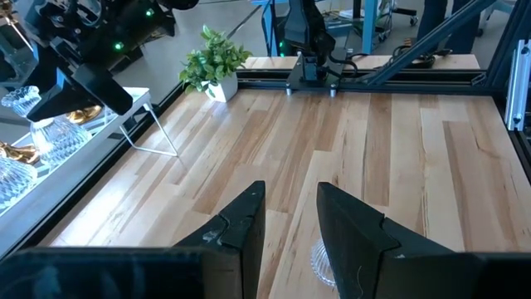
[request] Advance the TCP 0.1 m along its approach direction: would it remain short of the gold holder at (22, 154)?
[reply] yes
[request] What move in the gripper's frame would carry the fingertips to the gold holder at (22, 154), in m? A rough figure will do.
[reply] left 0.35 m, down 0.07 m and forward 0.24 m
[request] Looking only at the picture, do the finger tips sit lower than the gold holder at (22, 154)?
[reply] yes
